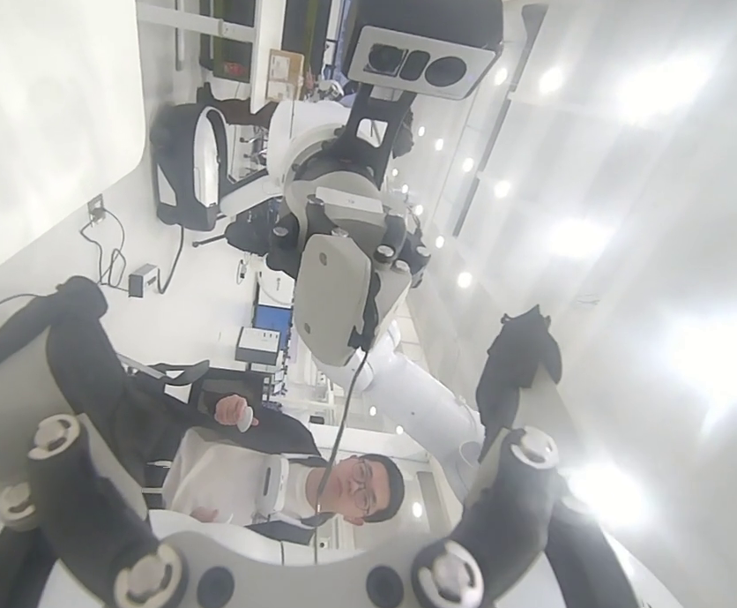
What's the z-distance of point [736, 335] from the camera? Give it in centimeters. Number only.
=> 360.3
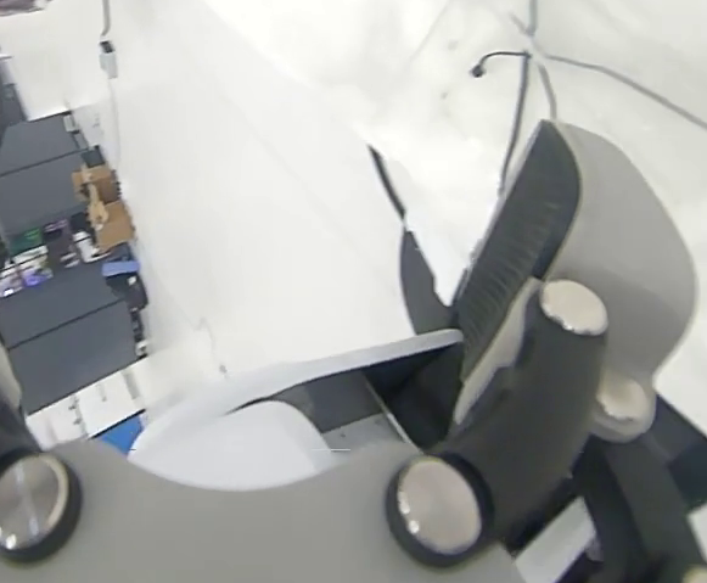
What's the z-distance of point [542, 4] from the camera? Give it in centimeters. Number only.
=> 20.2
